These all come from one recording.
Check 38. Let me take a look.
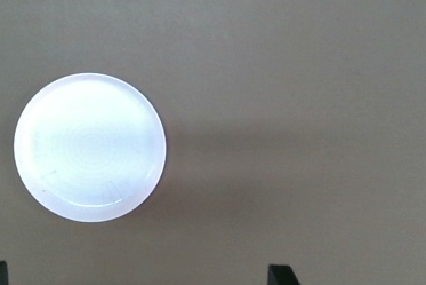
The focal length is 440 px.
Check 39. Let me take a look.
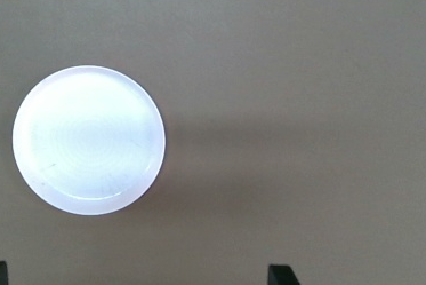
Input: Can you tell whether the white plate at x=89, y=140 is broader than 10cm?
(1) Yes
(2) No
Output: (1) Yes
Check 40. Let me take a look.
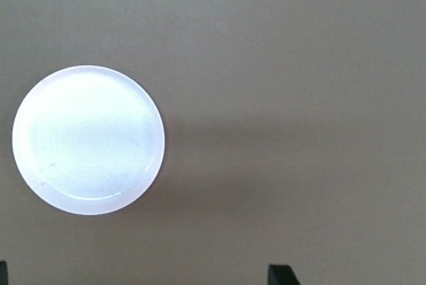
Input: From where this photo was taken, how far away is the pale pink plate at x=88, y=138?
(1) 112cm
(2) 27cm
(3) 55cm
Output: (3) 55cm
